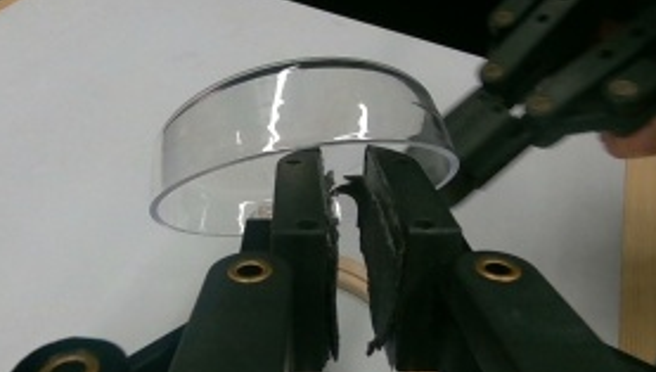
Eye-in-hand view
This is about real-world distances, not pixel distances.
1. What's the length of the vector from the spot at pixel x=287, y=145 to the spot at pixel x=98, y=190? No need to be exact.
9 in
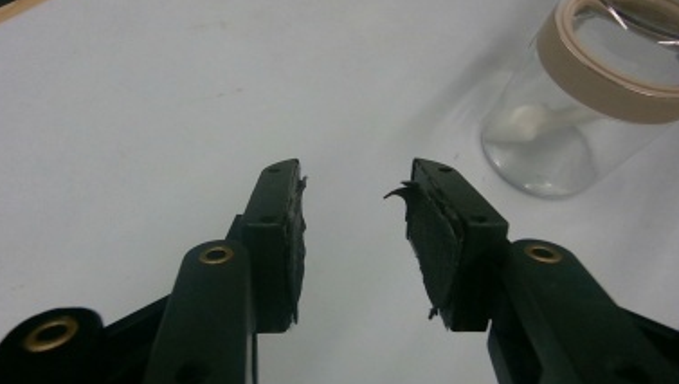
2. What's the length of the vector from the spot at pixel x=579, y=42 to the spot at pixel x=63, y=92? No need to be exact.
12 in
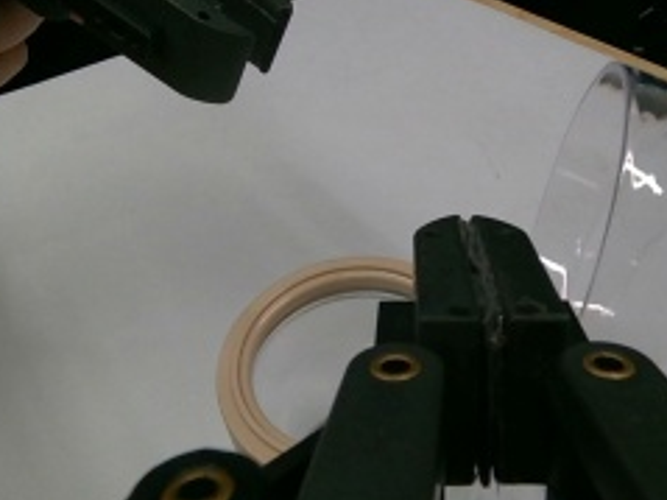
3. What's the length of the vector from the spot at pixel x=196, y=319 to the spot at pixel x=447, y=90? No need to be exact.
10 in
